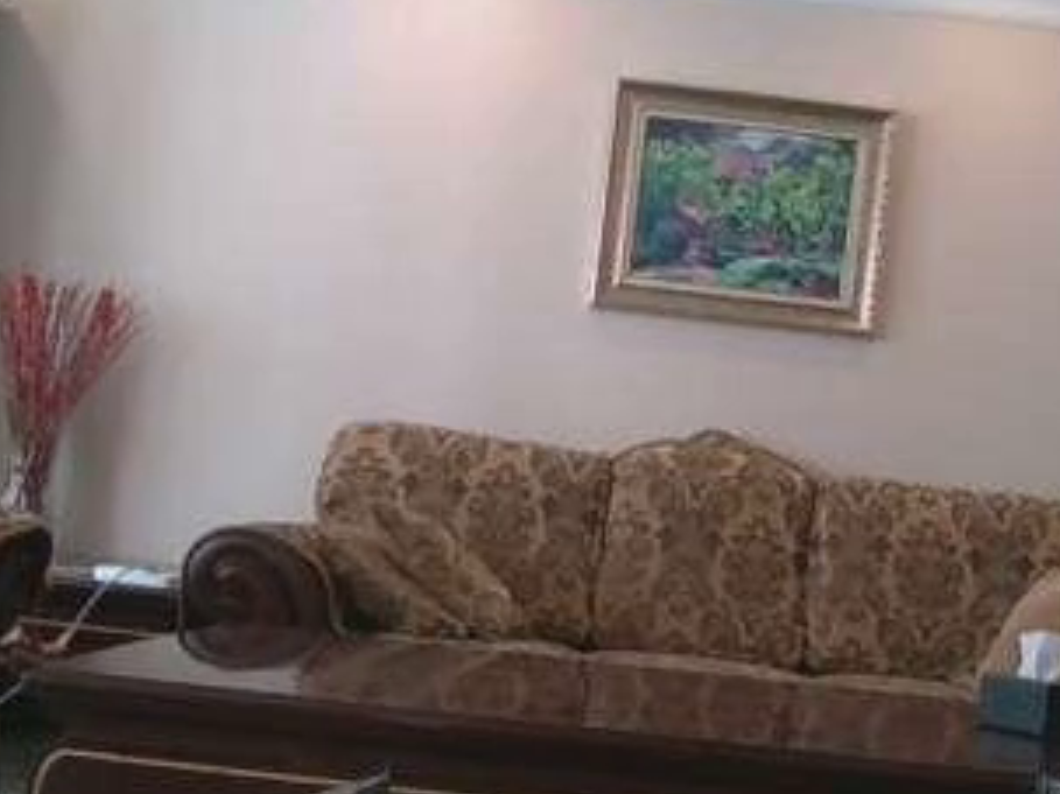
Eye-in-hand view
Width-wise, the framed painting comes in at 0.765 metres.
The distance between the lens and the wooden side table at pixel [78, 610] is 2.952 metres.
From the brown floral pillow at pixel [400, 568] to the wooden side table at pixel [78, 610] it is 0.697 metres.
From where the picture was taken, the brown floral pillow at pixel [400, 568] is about 3.001 metres away.
